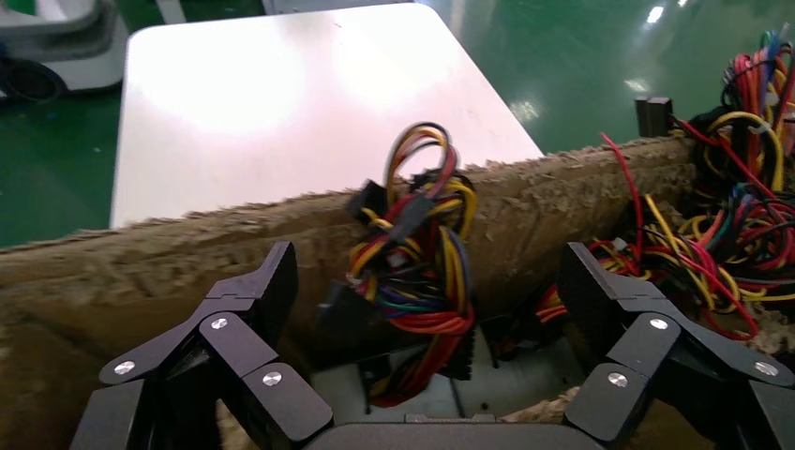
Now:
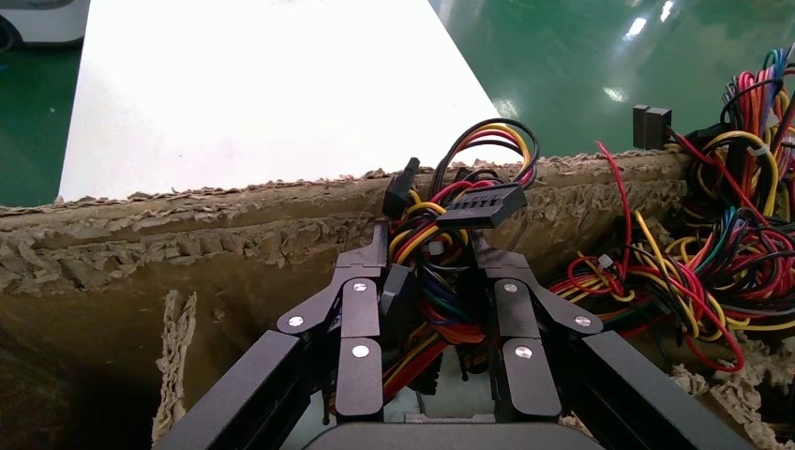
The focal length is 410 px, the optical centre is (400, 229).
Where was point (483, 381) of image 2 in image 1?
[513, 370]
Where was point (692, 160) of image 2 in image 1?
[697, 144]
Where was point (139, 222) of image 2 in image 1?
[195, 237]
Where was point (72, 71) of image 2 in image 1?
[114, 113]
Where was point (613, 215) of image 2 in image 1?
[625, 201]
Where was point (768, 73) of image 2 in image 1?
[763, 54]
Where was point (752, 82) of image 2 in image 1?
[748, 64]
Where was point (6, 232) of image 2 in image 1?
[90, 252]
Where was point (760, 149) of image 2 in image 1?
[761, 127]
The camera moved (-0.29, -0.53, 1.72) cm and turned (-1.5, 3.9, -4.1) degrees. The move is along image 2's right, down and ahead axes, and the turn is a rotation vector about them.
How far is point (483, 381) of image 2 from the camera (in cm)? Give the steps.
Match in image 1: (513, 370)
Lens distortion: small
With the camera's turn undone = (513, 370) rotated by (1.5, -3.9, 4.1) degrees = (473, 363)
Parallax in y = 363 - 381 = -18 px
Pixels from centre = 363 - 229 = 134 px
Depth = (focal length * move down - pixels from centre * move ahead) / parallax = (410 * (-0.53) - 134 * 1.72) / (-18) = (-217.3 - 230.48) / (-18) = -447.78 / (-18) = 24.9 cm
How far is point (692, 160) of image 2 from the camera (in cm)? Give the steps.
Match in image 1: (697, 144)
Lens distortion: small
With the camera's turn undone = (697, 144) rotated by (1.5, -3.9, 4.1) degrees = (663, 157)
Parallax in x = 663 - 692 = -29 px
Pixels from centre = 663 - 400 = 263 px
Depth = (focal length * move right - pixels from centre * move ahead) / parallax = (410 * (-0.29) - 263 * 1.72) / (-29) = (-118.9 - 452.36) / (-29) = -571.26 / (-29) = 19.7 cm
